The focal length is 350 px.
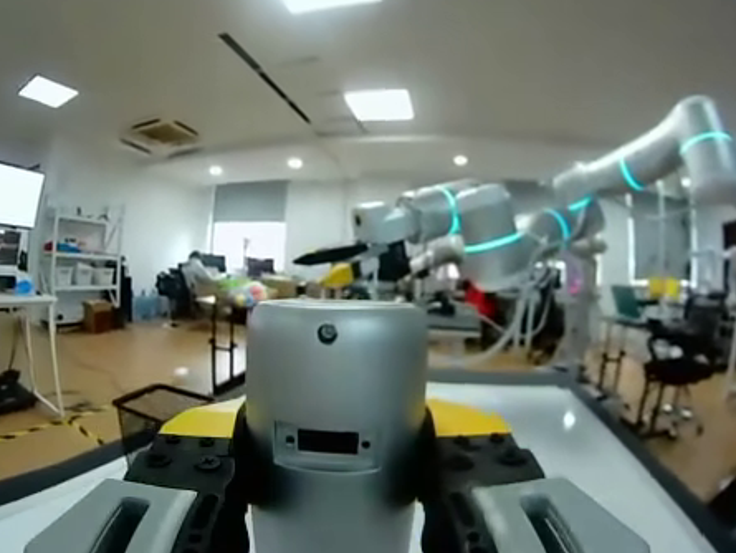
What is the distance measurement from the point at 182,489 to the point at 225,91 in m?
3.546

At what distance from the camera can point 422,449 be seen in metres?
0.086

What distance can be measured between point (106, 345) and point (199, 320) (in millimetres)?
1912

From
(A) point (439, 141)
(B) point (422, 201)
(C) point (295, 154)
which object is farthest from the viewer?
(C) point (295, 154)

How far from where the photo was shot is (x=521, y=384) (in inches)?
26.64

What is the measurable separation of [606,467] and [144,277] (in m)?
5.604

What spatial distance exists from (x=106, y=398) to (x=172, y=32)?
2681 millimetres

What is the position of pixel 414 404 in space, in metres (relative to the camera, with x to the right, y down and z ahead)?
(0.012, 0.033, 0.085)

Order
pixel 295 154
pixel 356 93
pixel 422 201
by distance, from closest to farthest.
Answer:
pixel 422 201 → pixel 356 93 → pixel 295 154

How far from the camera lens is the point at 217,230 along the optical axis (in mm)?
5396

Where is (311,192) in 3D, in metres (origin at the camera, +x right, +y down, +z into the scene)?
(-0.851, -1.272, 5.193)

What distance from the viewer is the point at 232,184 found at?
17.602 feet

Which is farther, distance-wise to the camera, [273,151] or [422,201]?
[273,151]

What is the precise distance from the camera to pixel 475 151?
418.0 centimetres

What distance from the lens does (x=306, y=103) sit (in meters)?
3.206

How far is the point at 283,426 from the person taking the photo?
0.078m

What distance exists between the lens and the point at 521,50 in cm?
209.1

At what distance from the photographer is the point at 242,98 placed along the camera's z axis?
3006 mm

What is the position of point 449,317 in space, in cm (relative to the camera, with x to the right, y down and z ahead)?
(45.0, 22.7, 190.5)

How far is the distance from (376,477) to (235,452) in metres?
0.035

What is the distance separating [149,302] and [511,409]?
539.1 centimetres

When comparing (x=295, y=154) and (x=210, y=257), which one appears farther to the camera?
(x=210, y=257)

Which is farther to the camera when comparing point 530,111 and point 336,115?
point 336,115
